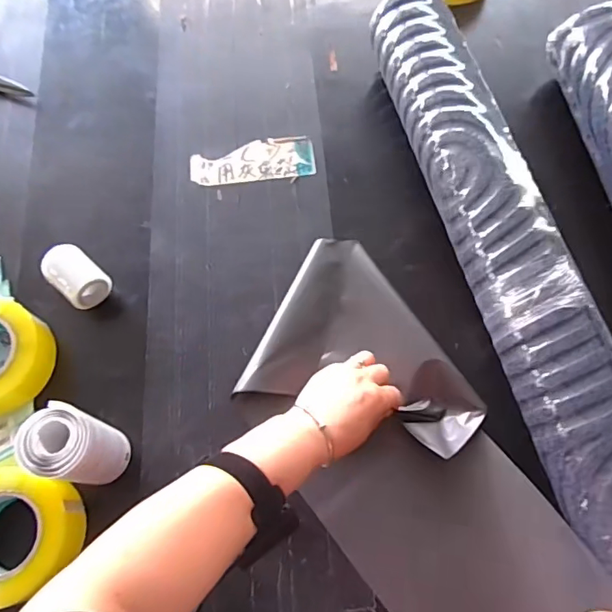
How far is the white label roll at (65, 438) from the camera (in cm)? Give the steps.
Opposite edges: (22, 423), (122, 475)
Physical span ≈ 11.4 cm
Apparent span = √((122 − 22)² + (475 − 423)²) = 113 px
Focal length ≈ 500 px
Distance from the camera = focal length × physical span / apparent span = 500 × 11.4 / 113 = 50.4 cm
